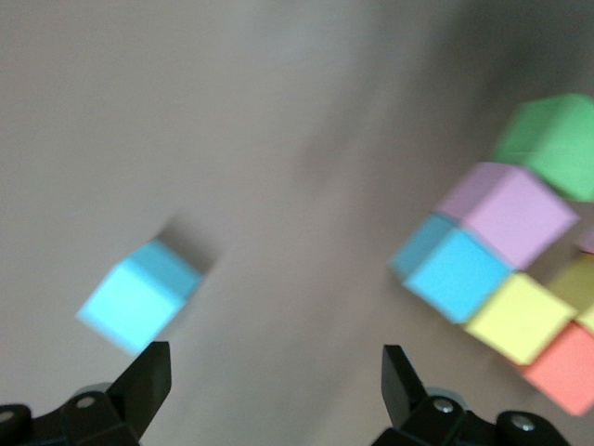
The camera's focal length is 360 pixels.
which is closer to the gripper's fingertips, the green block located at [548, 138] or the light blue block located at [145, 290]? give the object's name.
The light blue block

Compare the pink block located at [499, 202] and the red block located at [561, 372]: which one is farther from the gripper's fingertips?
The red block

